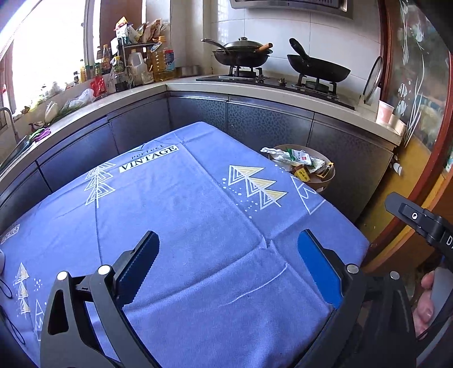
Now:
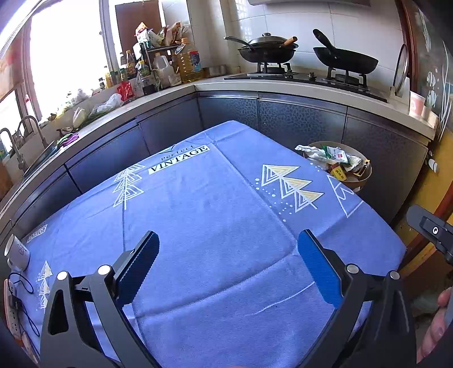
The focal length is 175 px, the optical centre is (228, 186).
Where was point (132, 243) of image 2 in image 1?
[106, 241]
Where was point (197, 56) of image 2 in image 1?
[171, 55]
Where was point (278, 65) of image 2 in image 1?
[250, 69]
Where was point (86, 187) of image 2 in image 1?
[56, 185]
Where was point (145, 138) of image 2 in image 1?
[115, 136]
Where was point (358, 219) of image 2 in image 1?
[321, 216]
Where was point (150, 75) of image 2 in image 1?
[124, 72]
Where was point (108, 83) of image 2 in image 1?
[82, 77]
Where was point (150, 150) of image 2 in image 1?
[119, 148]
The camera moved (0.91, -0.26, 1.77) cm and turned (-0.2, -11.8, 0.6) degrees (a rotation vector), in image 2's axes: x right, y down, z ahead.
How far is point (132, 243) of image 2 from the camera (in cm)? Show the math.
In image 1: (106, 241)
Lens distortion: too large to triangulate
Depth by eye ≈ 26.1 cm
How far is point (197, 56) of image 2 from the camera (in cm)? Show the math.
In image 1: (171, 55)
Lens distortion: too large to triangulate
Depth by eye ≈ 89.8 cm
